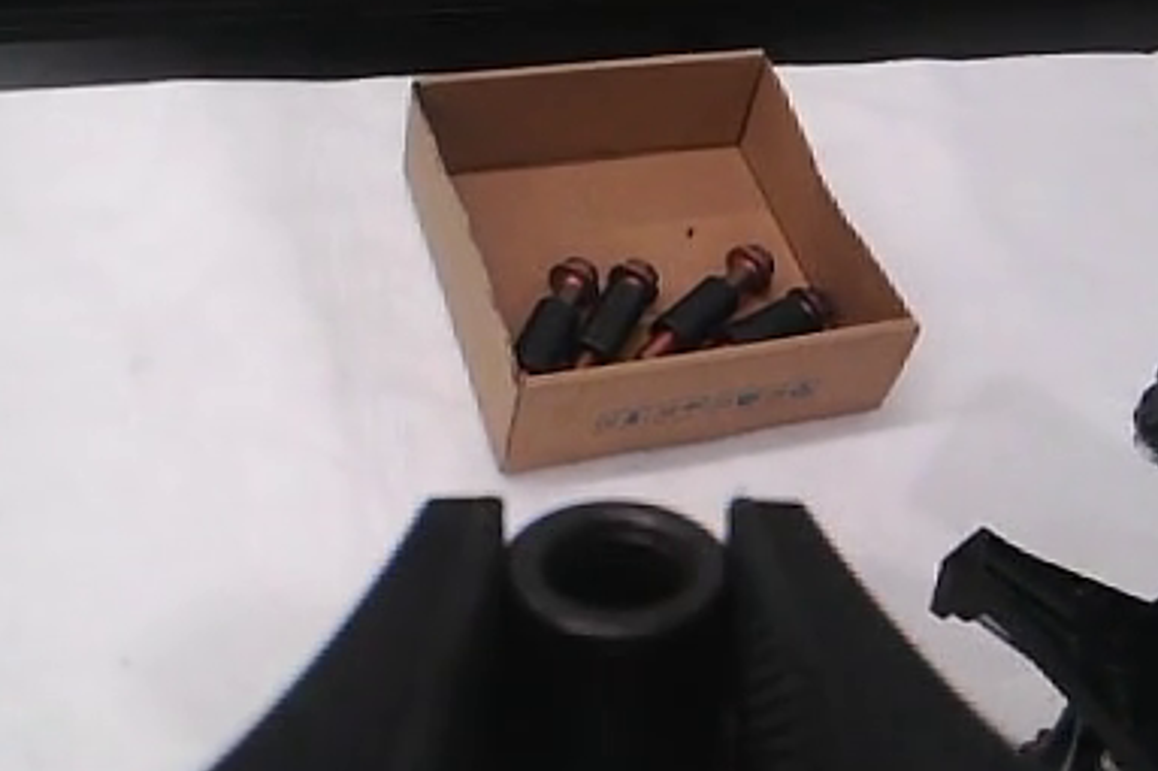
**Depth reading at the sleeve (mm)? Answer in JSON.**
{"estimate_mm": 105}

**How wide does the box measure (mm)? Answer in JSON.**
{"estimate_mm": 157}

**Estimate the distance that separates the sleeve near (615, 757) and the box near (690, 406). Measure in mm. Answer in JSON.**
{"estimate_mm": 413}

